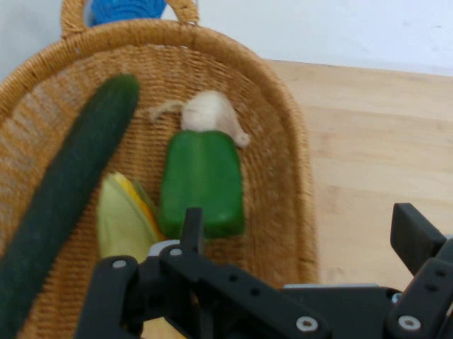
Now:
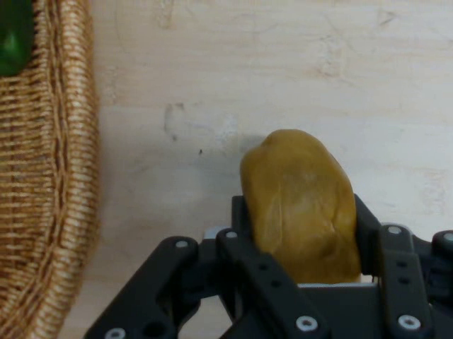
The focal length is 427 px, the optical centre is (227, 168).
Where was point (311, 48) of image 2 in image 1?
hidden
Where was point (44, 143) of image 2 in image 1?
hidden
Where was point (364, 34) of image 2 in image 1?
out of view
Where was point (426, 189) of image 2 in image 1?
out of view
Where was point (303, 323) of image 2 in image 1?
on the gripper
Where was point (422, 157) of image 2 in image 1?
out of view
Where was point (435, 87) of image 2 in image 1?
out of view
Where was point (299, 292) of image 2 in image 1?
on the gripper
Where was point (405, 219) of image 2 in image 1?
out of view
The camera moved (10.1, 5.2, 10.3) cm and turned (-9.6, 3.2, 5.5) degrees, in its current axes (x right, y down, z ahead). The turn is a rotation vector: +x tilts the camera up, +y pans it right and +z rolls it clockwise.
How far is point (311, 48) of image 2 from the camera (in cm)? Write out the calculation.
Match in image 1: hidden, so can't triangulate
Depth by eye ≈ 24.2 cm
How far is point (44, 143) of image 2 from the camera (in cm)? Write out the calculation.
Match in image 1: hidden, so can't triangulate
Depth by eye ≈ 23.3 cm
